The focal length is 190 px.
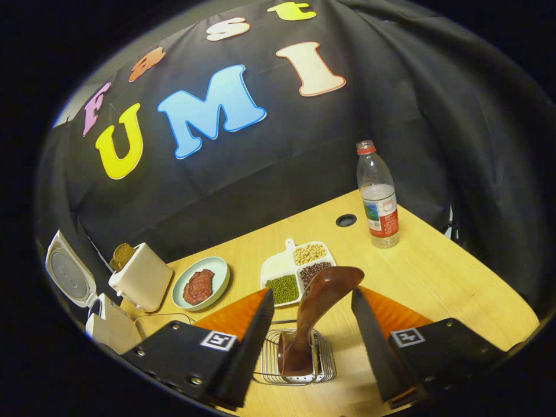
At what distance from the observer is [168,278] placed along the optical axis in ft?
1.717

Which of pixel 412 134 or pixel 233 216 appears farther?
pixel 233 216

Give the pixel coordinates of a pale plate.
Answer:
(201, 284)

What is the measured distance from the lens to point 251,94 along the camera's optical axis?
1.663 ft

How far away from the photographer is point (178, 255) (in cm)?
74.6

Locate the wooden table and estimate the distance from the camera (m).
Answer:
(447, 289), 0.160 m

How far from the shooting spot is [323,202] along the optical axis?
0.658 m

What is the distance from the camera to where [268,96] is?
511mm

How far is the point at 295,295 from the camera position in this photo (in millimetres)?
297

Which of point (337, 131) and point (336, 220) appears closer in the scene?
point (336, 220)

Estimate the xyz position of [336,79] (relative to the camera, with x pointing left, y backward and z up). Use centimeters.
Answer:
(-17.2, -47.1, 51.0)

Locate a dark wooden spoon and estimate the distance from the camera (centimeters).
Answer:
(317, 304), 10.2 centimeters

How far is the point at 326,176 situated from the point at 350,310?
49.9cm

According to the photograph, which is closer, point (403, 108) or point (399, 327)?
point (399, 327)

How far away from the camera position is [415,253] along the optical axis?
10.17 inches

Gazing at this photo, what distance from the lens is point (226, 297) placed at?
37.4cm

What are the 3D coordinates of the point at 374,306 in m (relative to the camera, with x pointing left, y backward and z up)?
(-0.060, -0.094, -0.073)

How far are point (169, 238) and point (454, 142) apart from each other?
1105mm

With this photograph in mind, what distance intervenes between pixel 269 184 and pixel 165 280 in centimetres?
52.2

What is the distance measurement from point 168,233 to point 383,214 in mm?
788

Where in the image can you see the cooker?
(106, 327)

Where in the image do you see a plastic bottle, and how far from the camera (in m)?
[378,197], 0.261 m

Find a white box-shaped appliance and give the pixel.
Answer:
[141, 278]
